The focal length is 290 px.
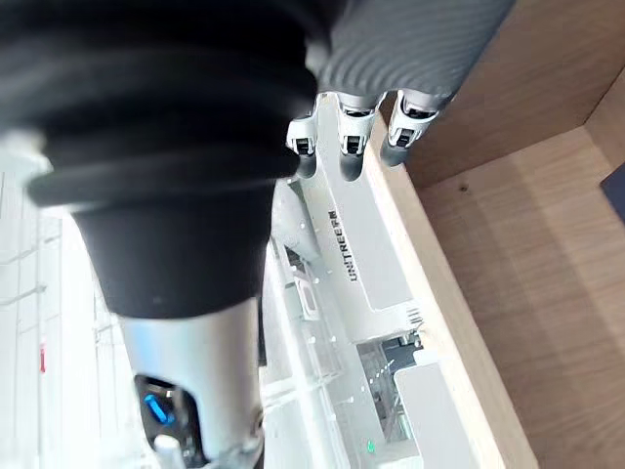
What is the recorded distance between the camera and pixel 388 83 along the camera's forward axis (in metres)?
0.091

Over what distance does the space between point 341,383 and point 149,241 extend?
0.252 m

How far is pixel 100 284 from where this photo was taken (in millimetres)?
72

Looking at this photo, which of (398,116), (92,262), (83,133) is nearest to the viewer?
(83,133)

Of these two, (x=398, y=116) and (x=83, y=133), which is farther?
(x=398, y=116)

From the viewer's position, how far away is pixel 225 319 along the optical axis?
2.78 inches

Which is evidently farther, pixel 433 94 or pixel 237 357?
pixel 433 94

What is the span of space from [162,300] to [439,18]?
0.285 ft

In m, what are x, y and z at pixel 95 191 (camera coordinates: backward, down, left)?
(-0.055, -0.010, 0.039)

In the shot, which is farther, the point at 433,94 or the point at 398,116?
the point at 398,116

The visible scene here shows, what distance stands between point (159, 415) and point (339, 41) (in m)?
0.100

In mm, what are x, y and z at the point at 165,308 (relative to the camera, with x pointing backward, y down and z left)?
(-66, 14, 31)

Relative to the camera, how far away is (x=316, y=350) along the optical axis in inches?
10.49

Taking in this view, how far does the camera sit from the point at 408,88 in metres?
0.095

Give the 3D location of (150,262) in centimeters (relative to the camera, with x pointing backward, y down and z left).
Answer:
(-6.4, 0.3, 3.3)

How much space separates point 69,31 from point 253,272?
5.4 centimetres

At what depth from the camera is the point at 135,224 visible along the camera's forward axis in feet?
0.196

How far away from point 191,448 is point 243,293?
1.51 inches

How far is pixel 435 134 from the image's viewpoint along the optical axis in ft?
1.290

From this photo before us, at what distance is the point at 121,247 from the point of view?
63 mm

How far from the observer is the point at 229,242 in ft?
0.224

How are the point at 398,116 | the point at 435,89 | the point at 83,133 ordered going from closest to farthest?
1. the point at 83,133
2. the point at 435,89
3. the point at 398,116
